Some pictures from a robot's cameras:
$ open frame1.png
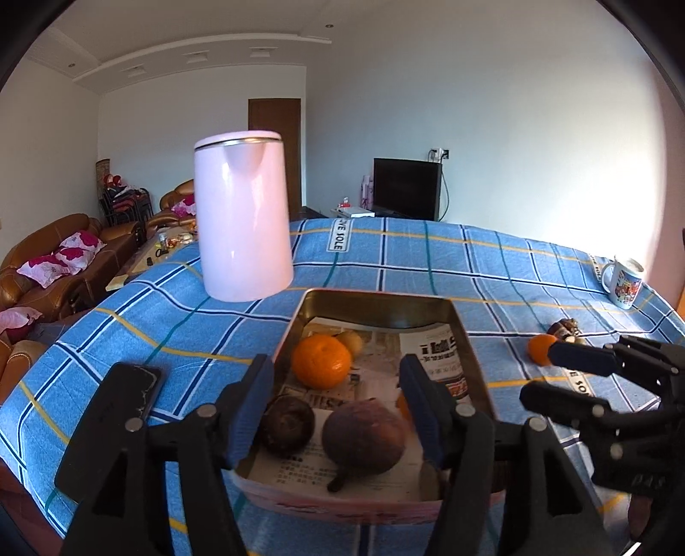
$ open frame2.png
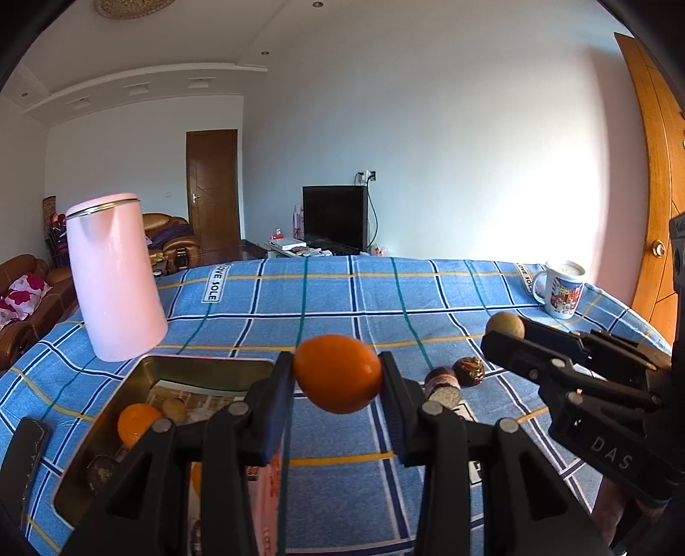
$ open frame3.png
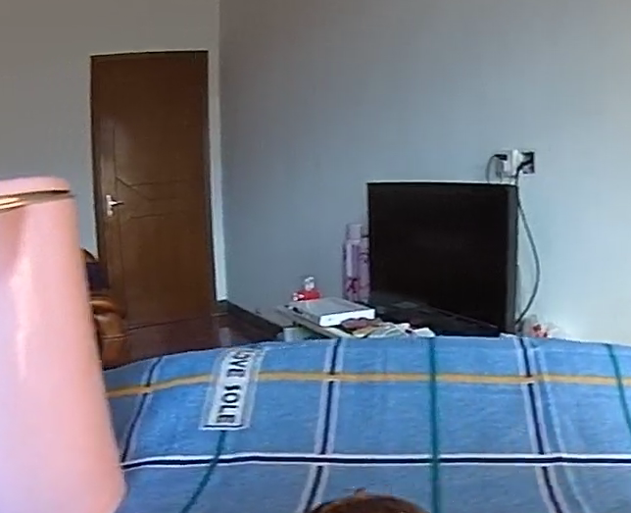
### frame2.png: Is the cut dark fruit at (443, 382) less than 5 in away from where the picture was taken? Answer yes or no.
no

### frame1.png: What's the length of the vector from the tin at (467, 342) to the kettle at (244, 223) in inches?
The tin at (467, 342) and the kettle at (244, 223) sit about 10.7 in from each other.

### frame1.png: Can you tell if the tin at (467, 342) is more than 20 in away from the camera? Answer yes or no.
no

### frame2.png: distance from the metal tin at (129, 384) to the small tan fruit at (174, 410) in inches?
The distance from the metal tin at (129, 384) to the small tan fruit at (174, 410) is 2.2 in.

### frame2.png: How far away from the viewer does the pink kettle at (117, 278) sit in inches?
The range from the camera to the pink kettle at (117, 278) is 9.6 in.

